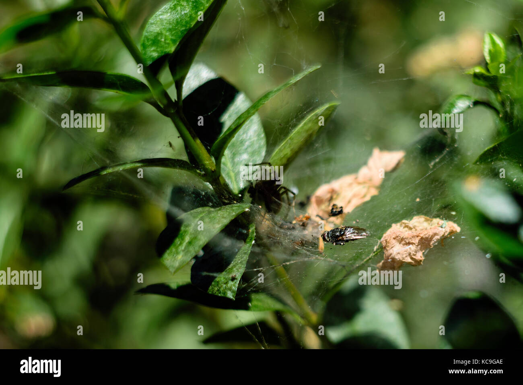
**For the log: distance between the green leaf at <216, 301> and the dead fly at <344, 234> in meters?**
0.027

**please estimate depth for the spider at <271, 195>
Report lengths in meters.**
0.085

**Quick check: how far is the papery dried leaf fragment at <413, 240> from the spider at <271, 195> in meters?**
0.027

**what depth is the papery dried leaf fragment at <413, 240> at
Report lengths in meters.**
0.087

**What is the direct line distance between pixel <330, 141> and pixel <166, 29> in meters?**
0.075

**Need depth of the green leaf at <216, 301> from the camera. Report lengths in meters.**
0.085

